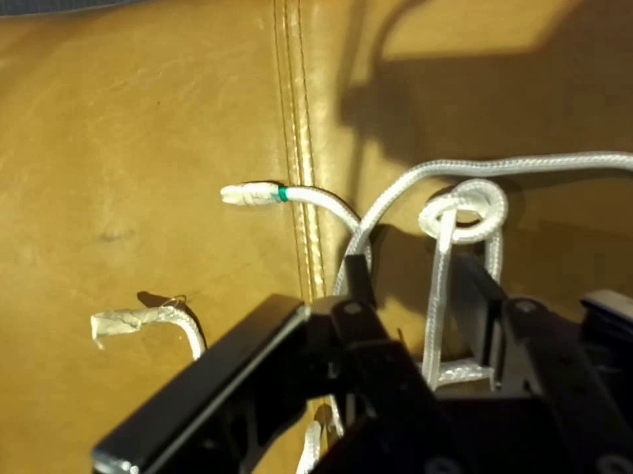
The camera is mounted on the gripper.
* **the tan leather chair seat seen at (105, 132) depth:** 0.255 m
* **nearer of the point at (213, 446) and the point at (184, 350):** the point at (213, 446)
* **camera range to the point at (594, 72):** 0.180 m
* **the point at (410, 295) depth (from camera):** 0.216 m
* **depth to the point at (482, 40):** 0.194 m
